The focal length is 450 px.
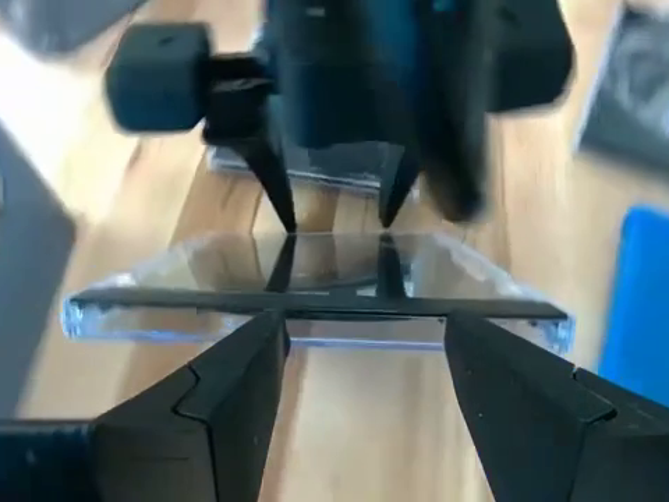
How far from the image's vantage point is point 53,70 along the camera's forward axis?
293mm

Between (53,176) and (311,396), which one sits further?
(53,176)

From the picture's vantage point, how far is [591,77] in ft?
0.915

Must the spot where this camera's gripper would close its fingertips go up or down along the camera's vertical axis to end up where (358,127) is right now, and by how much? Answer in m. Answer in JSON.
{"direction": "up", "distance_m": 0.052}

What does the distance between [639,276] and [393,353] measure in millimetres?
127

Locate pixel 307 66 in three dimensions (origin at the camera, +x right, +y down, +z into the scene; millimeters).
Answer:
(-7, -44, 108)

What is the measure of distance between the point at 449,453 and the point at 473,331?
126mm

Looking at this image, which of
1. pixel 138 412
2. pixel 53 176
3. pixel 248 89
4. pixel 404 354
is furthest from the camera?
pixel 53 176

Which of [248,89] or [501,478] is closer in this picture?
[501,478]

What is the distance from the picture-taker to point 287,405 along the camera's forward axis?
0.204 metres

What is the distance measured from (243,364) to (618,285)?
21.3 centimetres

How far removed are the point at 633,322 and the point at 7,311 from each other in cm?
30.7

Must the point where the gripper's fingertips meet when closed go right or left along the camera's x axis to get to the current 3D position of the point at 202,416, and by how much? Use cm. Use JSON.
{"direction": "left", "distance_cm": 2.7}

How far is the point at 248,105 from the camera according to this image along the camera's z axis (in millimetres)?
177

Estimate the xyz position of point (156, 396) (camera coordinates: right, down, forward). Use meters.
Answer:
(-0.025, 0.021, 0.064)

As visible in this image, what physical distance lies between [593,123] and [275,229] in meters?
0.194

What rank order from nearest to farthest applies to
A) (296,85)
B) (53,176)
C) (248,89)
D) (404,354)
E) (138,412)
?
1. (138,412)
2. (296,85)
3. (248,89)
4. (404,354)
5. (53,176)

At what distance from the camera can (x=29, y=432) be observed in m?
0.034

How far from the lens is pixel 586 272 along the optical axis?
0.745 feet

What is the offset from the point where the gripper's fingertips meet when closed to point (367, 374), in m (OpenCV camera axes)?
(0.005, 0.037, 0.100)

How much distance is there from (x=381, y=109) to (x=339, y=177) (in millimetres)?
139

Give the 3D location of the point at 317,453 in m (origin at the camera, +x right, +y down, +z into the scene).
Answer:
(-0.008, 0.088, 0.195)

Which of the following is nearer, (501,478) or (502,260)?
(501,478)

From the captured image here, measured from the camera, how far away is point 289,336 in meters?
0.111

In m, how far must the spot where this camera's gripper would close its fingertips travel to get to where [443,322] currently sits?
0.017

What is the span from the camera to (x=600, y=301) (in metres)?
0.221

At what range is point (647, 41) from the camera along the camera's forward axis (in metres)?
0.290
